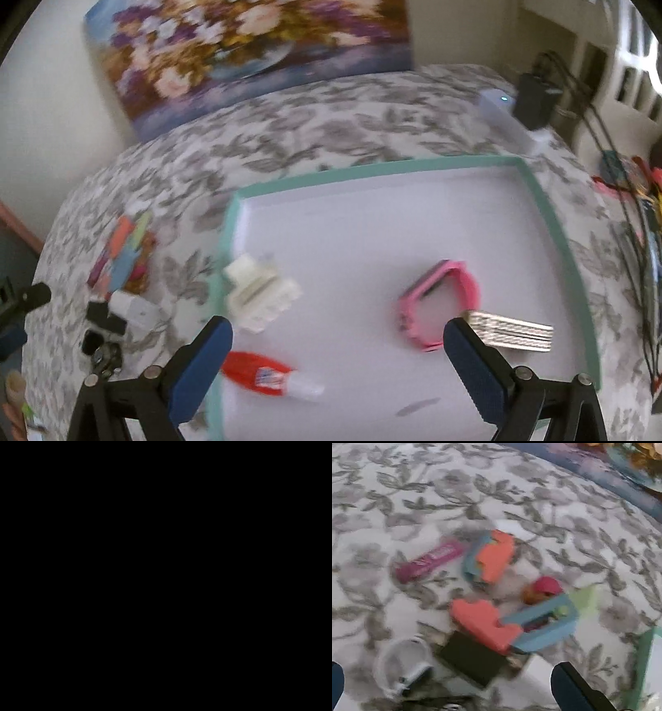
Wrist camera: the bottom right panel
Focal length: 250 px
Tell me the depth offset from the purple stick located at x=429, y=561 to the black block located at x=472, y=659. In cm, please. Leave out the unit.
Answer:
-7.2
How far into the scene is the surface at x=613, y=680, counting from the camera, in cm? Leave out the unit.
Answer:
24.1
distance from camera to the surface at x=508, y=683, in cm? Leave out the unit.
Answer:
22.0
